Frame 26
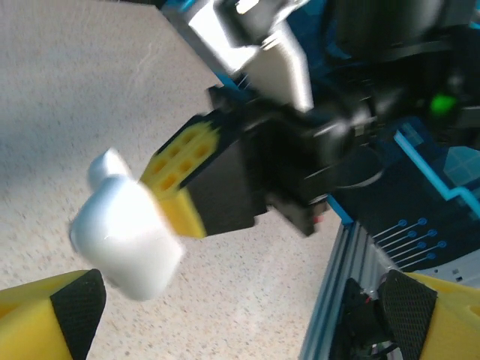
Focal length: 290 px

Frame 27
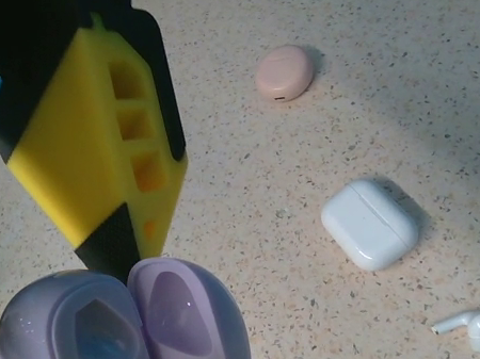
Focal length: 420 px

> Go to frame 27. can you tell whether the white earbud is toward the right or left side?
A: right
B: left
A
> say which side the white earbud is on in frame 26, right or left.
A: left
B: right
A
